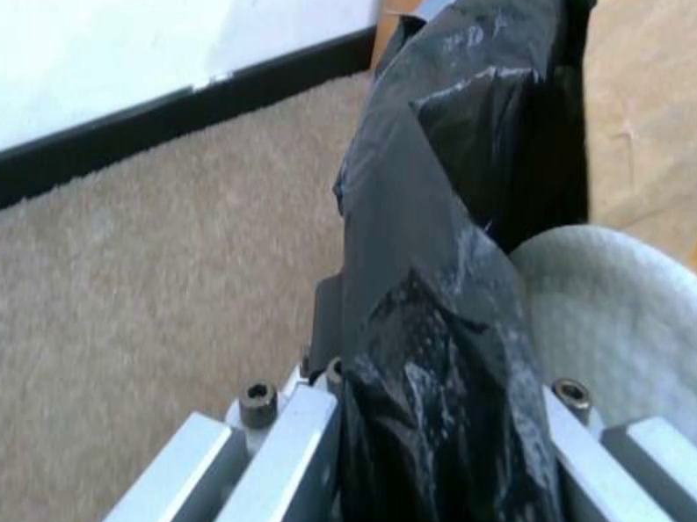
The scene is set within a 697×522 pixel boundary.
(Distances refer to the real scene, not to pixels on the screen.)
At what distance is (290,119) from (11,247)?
35.2cm

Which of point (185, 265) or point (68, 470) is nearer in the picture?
point (68, 470)

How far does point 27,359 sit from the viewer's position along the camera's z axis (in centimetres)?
40.3

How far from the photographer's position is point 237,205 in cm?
52.9

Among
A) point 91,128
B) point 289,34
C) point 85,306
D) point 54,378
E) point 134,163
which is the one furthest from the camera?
point 289,34

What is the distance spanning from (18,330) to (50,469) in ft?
0.387

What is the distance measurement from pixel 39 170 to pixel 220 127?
0.696 ft

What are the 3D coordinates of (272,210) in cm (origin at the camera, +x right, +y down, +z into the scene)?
(-9.7, -4.8, 53.7)

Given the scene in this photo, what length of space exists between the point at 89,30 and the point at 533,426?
0.500m

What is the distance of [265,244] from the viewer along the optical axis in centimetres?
51.2

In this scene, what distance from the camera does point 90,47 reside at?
43.6 centimetres

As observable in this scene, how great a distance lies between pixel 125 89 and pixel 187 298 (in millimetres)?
197

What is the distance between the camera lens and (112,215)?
489 millimetres

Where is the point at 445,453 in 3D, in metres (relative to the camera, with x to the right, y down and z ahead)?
(0.018, 0.027, 0.078)

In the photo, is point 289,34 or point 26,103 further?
point 289,34

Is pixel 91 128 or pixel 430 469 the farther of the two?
pixel 91 128

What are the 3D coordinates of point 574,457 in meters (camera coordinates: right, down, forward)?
(0.039, 0.026, 0.074)

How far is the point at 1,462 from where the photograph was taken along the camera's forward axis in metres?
0.361

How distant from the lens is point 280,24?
0.558 m

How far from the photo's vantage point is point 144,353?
428 millimetres

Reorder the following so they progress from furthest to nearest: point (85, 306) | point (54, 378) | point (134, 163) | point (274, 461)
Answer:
point (134, 163) > point (85, 306) > point (54, 378) > point (274, 461)

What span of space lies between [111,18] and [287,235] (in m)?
0.251

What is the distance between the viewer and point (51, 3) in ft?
1.290
